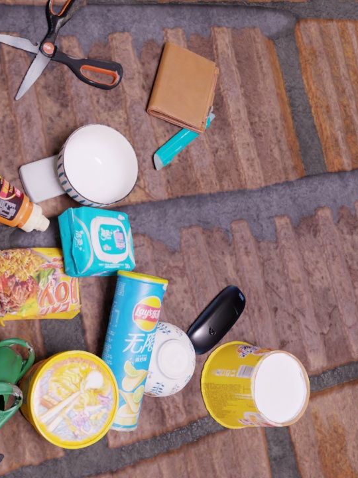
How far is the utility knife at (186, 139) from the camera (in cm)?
100.4
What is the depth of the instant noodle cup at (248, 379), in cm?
92.8
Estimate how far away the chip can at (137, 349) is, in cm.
84.4
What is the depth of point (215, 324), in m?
0.957
